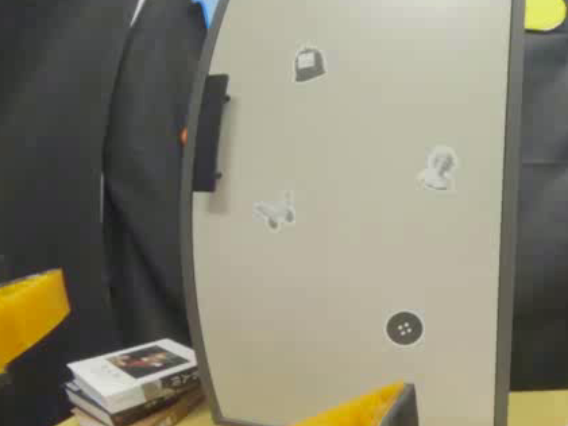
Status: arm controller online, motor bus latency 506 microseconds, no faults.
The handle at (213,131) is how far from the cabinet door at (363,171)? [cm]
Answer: Estimated: 17.8 centimetres.
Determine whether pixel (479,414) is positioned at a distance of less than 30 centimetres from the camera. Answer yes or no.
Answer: no
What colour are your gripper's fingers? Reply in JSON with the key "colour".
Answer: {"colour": "orange-yellow"}
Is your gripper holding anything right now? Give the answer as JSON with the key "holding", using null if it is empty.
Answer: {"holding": null}
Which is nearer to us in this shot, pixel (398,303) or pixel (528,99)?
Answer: Going with pixel (398,303).
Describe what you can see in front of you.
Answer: A pale grey panel with a dark frame, a black handle and a few black-and-white stickers stands in front of black curtains, with a stack of books at its lower left and my gripper's orange-yellow fingers at the edges of the view.
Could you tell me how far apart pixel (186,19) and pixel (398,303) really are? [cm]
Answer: About 112.2 centimetres.
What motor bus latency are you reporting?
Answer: My motor bus latency is 506 microseconds.
